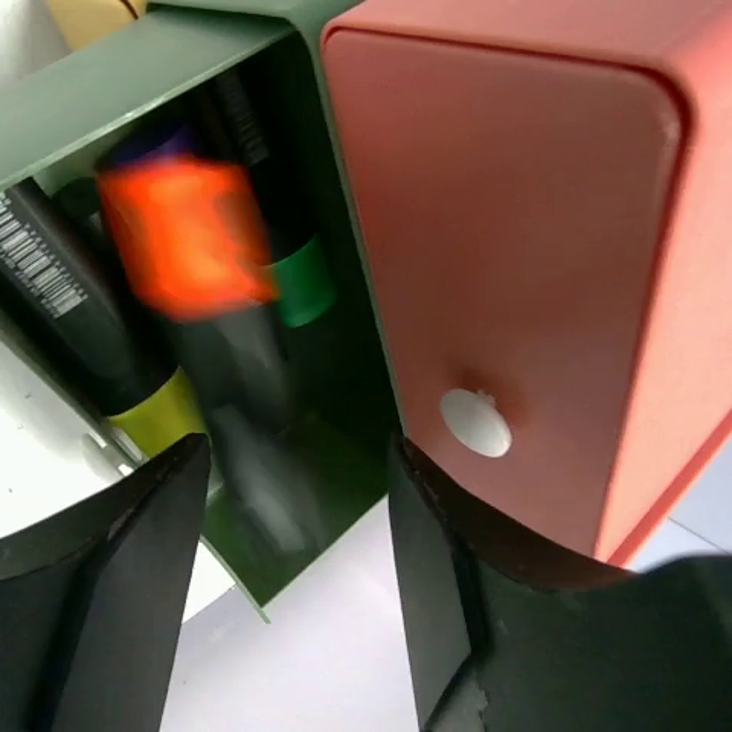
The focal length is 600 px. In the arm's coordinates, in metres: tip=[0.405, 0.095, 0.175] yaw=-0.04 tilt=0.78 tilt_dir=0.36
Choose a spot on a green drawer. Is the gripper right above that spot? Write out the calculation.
Green drawer: at (48, 125)
Going straight down, the gripper lands at: (174, 348)
Gap right in the image ≈ -0.028 m
Gap up in the image ≈ 0.073 m
Image right, in the arm's axes = (cos(yaw), sin(yaw)) = (cos(-0.04), sin(-0.04)) = (0.999, -0.040)
Image up, in the arm's axes = (-sin(yaw), cos(yaw)) = (0.040, 0.999)
Move = gap right · image right + gap up · image up = -0.028 · (0.999, -0.040) + 0.073 · (0.040, 0.999) = (-0.025, 0.074) m
Target = tip + move = (0.405, 0.095) + (-0.025, 0.074) = (0.380, 0.169) m
Distance to move = √((-0.025)² + 0.074²) = 0.078 m
Lined up (within 0.02 m)? 0.078 ≥ 0.02, so no
